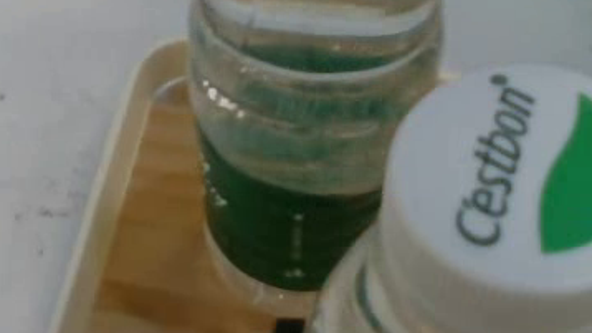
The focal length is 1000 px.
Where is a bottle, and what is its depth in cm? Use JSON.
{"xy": [318, 7], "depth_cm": 19.6}
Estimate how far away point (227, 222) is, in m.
0.278
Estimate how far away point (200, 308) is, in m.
0.334
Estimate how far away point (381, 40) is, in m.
0.205
